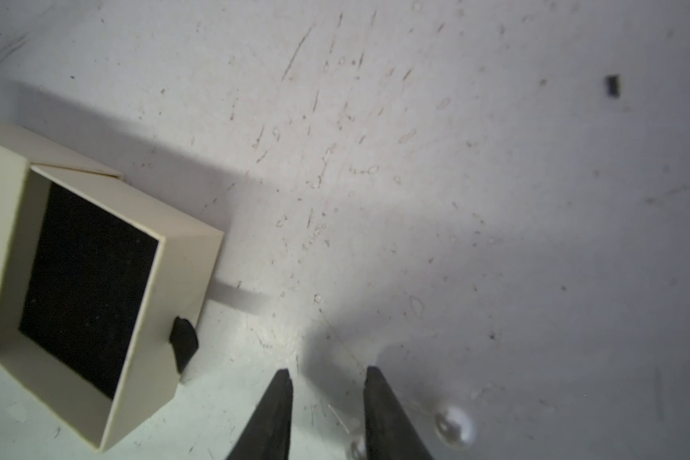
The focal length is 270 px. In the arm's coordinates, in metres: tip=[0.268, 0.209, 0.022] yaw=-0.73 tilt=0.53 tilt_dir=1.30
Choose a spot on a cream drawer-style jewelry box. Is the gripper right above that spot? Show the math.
Cream drawer-style jewelry box: at (83, 267)
Spot straight below the gripper: (332, 370)
Error right in the picture ≈ -0.099 m
Error up in the picture ≈ 0.036 m
Picture right, in the arm's axes = (cos(yaw), sin(yaw)) = (cos(-0.73), sin(-0.73)) = (0.745, -0.667)
Picture up, in the arm's axes = (-sin(yaw), cos(yaw)) = (0.667, 0.745)
Move = error right × picture right + error up × picture up = -0.099 × (0.745, -0.667) + 0.036 × (0.667, 0.745) = (-0.050, 0.093) m
New position = tip + move = (0.268, 0.209) + (-0.050, 0.093) = (0.218, 0.302) m
Distance to move = √((-0.050)² + 0.093²) = 0.106 m
Lined up (within 0.02 m)? 0.106 ≥ 0.02, so no
